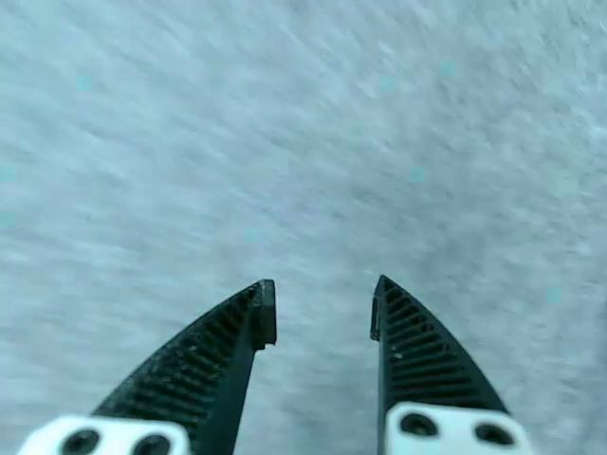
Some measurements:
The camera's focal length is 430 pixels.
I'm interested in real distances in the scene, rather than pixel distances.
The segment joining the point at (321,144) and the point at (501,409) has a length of 15.9cm.
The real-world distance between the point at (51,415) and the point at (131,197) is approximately 11.0cm.
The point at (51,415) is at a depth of 20.5cm.
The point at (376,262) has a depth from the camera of 21.9cm.
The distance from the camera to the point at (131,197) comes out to 21.5cm.
